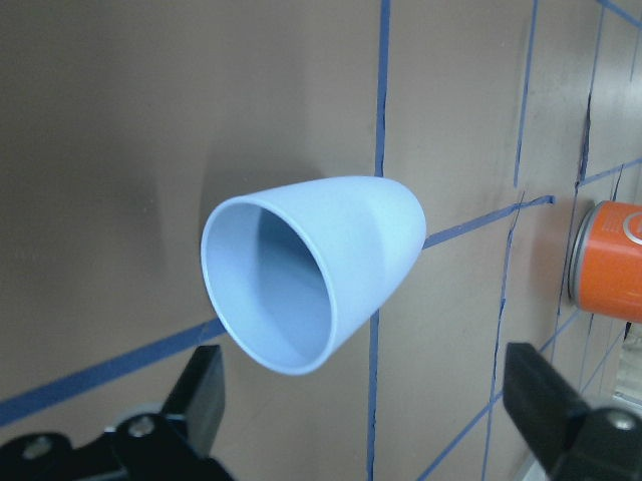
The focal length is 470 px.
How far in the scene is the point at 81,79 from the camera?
0.489ft

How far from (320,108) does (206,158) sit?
0.078m

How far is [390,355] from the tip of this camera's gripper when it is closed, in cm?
18.4

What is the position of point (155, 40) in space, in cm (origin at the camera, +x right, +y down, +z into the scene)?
(-6.2, -7.1, 16.7)

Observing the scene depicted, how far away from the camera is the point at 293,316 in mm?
226

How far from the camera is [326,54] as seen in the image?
241 mm

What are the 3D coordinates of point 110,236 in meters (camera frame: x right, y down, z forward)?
(-0.076, -0.001, 0.163)

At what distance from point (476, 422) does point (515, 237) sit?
0.207 m

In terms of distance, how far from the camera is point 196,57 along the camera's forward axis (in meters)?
0.181

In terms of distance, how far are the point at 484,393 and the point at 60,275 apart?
475 mm

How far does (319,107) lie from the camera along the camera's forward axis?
0.242m

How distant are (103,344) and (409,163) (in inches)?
8.88

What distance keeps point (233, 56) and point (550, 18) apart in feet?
1.481

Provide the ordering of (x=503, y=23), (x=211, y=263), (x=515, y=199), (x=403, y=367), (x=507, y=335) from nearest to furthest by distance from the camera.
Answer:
(x=211, y=263) → (x=403, y=367) → (x=503, y=23) → (x=515, y=199) → (x=507, y=335)

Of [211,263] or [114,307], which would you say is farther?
[211,263]

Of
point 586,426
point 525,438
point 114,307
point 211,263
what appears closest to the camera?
point 586,426

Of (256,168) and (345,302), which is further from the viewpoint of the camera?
(256,168)

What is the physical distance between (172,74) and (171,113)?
0.014 metres

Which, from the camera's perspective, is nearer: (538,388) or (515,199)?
(538,388)

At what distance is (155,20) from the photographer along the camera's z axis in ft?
0.546

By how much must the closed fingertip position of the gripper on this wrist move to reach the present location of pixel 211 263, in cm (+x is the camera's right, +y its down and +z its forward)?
(-6.0, -2.9, 3.6)

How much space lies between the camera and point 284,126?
0.223 m

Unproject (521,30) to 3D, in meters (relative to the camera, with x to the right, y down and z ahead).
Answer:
(0.191, -0.208, 0.467)

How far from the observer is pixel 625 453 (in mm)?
88

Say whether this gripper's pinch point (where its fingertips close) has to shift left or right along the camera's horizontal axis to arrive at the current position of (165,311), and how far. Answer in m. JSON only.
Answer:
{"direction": "left", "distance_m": 0.076}

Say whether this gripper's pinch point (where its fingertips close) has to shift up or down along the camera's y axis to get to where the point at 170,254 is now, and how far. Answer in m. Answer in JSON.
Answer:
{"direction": "up", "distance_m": 0.033}

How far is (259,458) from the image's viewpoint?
236 millimetres
